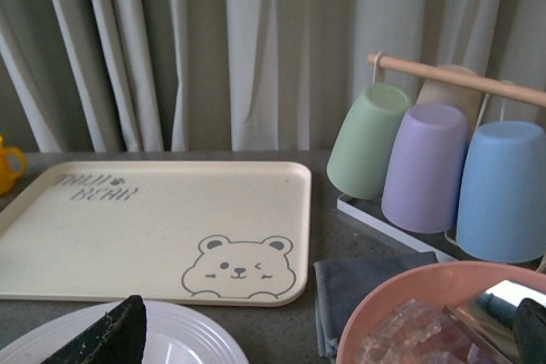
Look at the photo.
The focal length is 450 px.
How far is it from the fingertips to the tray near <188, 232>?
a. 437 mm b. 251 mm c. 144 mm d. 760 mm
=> a
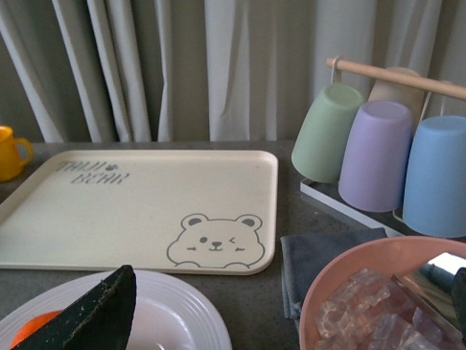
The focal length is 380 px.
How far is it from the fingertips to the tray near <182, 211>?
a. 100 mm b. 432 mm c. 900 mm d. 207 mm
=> b
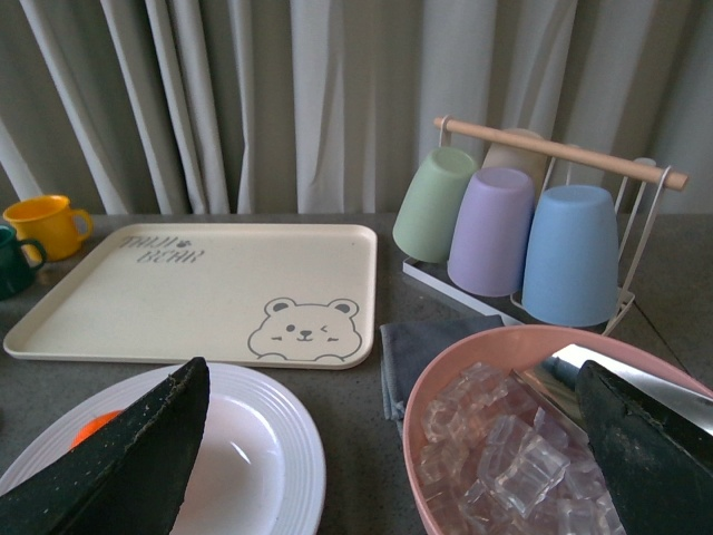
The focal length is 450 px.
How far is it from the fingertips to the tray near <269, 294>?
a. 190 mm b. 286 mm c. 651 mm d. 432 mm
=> d
